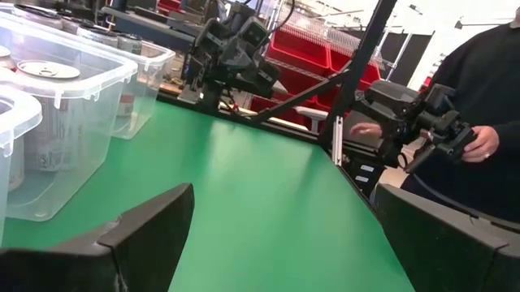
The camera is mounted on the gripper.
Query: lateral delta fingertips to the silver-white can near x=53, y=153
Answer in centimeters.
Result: 18.9 cm left, approximately.
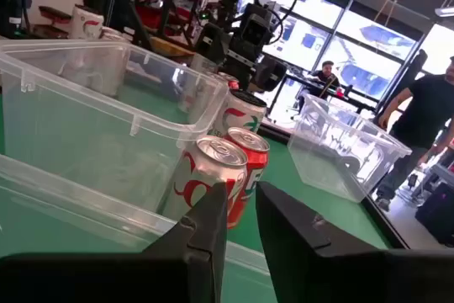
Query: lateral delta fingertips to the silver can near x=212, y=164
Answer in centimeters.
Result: 2.0 cm left, approximately.
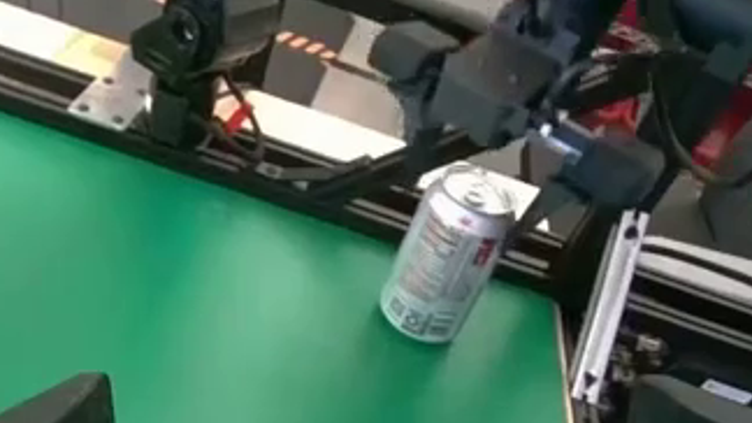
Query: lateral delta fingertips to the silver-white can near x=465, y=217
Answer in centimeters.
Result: 9.2 cm right, approximately.
